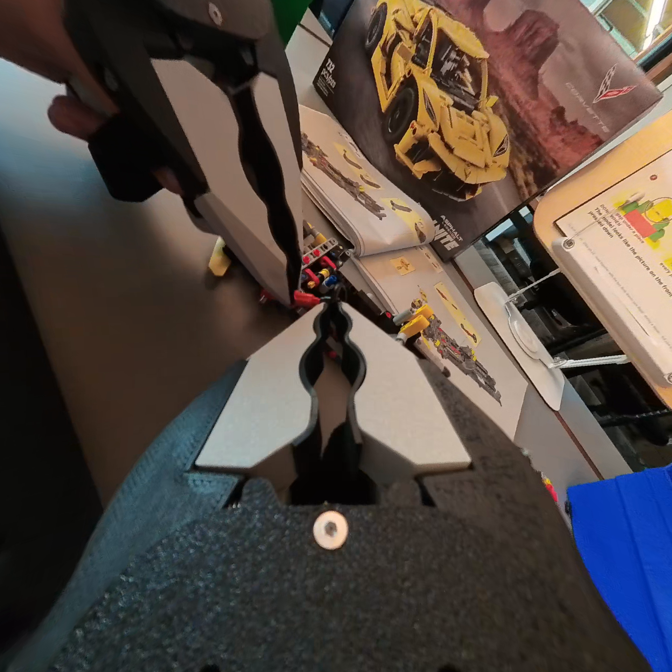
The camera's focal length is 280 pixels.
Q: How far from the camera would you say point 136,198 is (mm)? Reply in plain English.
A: Point 136,198 is at a depth of 138mm.
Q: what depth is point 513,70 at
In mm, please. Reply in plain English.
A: From the lens, point 513,70 is about 337mm away.
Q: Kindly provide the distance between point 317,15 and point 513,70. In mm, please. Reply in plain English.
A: The 3D distance between point 317,15 and point 513,70 comes to 966mm.
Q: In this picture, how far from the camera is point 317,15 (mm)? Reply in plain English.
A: The camera depth at point 317,15 is 915mm.
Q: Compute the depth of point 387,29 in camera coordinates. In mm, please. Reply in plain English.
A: Relative to the camera, point 387,29 sits at a depth of 394mm.
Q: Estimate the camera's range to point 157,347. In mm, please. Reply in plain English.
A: Relative to the camera, point 157,347 sits at a depth of 148mm.
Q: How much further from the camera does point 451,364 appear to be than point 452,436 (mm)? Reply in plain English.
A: The depth gap between point 452,436 and the farther point 451,364 is 244mm.
